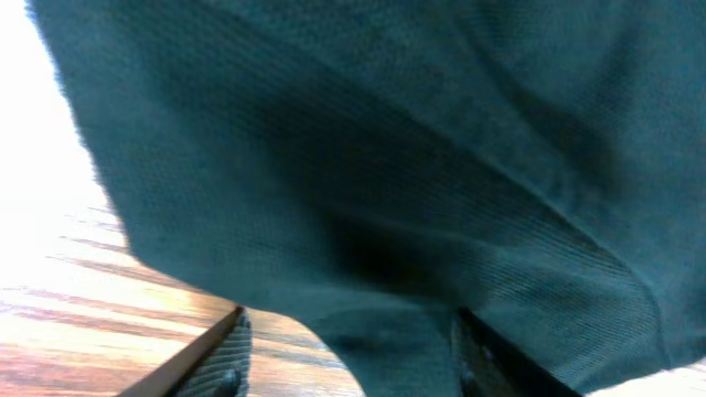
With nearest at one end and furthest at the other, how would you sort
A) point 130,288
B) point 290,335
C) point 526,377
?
1. point 526,377
2. point 130,288
3. point 290,335

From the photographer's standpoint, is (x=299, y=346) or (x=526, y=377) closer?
(x=526, y=377)

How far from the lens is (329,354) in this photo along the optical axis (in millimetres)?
116

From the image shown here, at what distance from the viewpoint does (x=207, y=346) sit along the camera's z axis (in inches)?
2.79

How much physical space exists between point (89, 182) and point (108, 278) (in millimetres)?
27

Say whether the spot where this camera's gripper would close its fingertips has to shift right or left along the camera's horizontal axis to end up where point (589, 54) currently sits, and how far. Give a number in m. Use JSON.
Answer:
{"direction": "right", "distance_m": 0.041}

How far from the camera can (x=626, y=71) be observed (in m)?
0.06

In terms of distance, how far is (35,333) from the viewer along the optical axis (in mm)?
87

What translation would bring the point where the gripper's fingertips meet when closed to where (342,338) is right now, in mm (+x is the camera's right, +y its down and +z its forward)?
(-2, 4, 2)

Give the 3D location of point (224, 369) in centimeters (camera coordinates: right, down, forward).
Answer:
(-2.8, 3.7, 7.7)

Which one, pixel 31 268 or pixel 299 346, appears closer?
pixel 31 268

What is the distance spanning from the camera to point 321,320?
9.4cm

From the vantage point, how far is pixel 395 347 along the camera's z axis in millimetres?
99

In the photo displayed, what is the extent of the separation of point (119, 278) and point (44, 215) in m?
0.02

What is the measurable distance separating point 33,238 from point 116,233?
1.5 cm

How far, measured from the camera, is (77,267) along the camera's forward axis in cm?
7.6

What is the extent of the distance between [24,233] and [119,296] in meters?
0.02

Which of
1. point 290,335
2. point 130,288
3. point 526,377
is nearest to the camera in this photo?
point 526,377

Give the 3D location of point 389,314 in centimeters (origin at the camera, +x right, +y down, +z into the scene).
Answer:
(0.9, 2.9, 9.0)

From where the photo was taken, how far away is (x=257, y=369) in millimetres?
114

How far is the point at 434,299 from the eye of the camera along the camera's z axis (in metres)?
0.09

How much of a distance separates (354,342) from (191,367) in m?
0.05

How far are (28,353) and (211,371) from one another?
0.06m

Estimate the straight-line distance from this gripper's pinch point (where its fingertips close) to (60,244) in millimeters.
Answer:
68

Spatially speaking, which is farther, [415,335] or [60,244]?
[415,335]

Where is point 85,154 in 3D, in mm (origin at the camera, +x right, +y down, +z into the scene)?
(-47, -8, 62)
